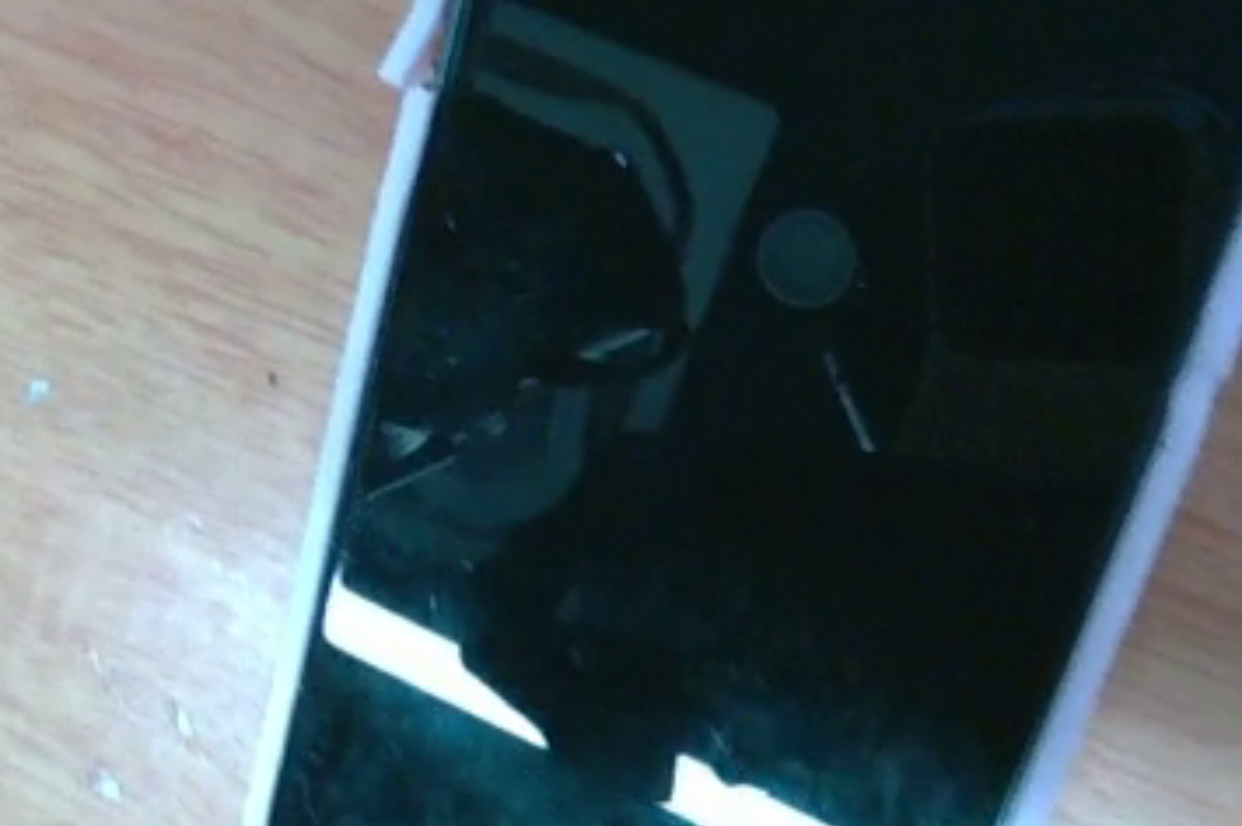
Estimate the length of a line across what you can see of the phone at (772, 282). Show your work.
Actual size ≈ 7.7 cm
Edge pixels: (396, 135), (1194, 448)
Size in pixels = sqrt((1194 - 396)^2 + (448 - 135)^2) = 857 px
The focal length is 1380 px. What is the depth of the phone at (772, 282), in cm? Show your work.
Distance = focal length * actual size / size in pixels = 1380 * 7.7 / 857 = 12.4 cm
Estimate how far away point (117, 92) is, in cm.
14.5
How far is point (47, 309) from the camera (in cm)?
15.1
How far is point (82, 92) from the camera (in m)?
0.146
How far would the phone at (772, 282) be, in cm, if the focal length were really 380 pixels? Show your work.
Distance = focal length * actual size / size in pixels = 380 * 7.7 / 857 = 3.4 cm
